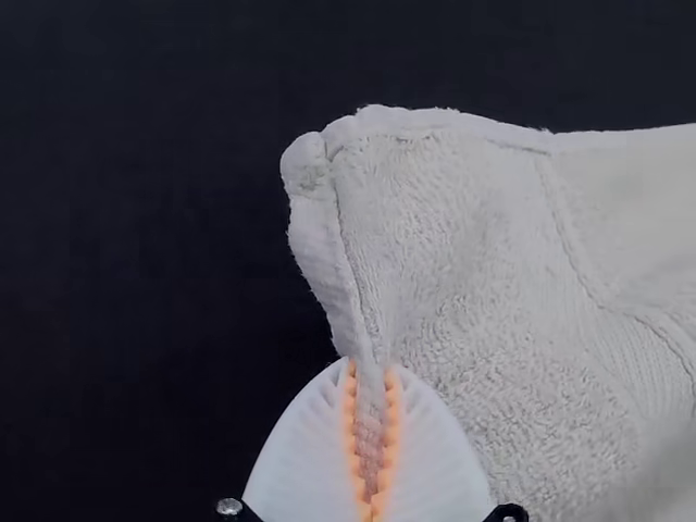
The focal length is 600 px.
Q1. Please report the distance between the lens and the spot at (476, 352). Give it in cm. No need to be exact. Digits only.
A1. 14

Q2. The spot at (549, 360) and the spot at (26, 261): distance (cm)? No need to be exact. Digits only.
A2. 16

Q3. How far away does the spot at (342, 314) sit from the point where this was shot (cm)? No need to be exact. Digits only.
A3. 13

Q4. dist the spot at (536, 26) to the spot at (342, 314) (cm)? No need to be exact. Digits only.
A4. 19

Q5. Does the spot at (633, 94) sit beyond the 40 cm mark from the camera?
A5. no

Q6. the spot at (561, 193) or the spot at (536, 26) nearer to camera
A6. spot at (561, 193)

Q7. Find the real distance, not the image one, between the spot at (633, 94) and the spot at (561, 193). Give it in cm. No need to be exact. Digits only.
A7. 12

